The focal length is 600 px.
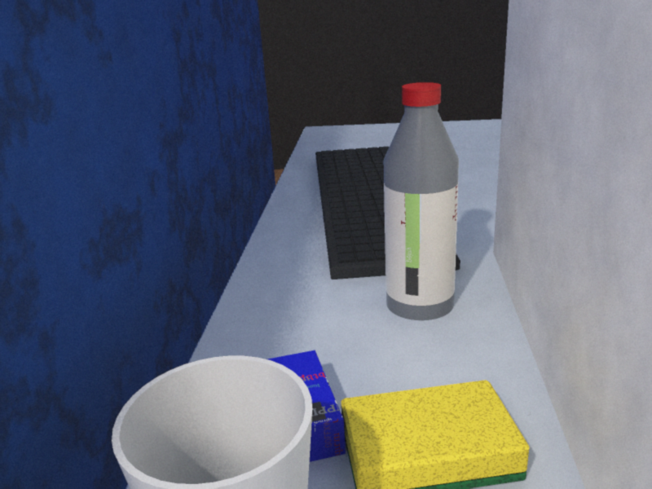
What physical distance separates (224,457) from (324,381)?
4.25 inches

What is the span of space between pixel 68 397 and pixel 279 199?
1.443 ft

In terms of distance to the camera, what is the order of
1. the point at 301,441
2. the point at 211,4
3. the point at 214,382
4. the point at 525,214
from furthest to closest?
the point at 211,4 → the point at 525,214 → the point at 214,382 → the point at 301,441

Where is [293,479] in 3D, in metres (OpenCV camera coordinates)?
(-0.013, 0.096, 0.244)

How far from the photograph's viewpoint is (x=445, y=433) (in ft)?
1.16

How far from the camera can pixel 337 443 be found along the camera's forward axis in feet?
1.22

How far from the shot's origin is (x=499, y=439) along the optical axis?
347 millimetres

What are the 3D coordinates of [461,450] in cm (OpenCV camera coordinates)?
(7.8, 11.8, 34.1)

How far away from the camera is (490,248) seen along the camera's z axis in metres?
0.64

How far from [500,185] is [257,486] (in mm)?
435

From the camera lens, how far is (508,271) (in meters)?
0.55

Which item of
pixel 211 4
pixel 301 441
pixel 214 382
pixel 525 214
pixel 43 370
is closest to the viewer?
pixel 301 441

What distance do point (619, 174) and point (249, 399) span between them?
21.0cm

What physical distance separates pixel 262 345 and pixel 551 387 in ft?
0.74

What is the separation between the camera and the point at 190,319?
2.344 feet

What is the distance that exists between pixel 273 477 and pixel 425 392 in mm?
181

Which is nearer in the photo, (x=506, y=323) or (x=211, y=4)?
(x=506, y=323)

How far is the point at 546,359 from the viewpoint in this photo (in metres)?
0.42

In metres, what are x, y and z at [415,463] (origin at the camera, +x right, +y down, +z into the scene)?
(0.050, 0.123, 0.335)

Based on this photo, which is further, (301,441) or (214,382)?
(214,382)

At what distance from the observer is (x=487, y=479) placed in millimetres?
347

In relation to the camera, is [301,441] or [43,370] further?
[43,370]

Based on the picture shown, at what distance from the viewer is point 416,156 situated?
46.3 centimetres
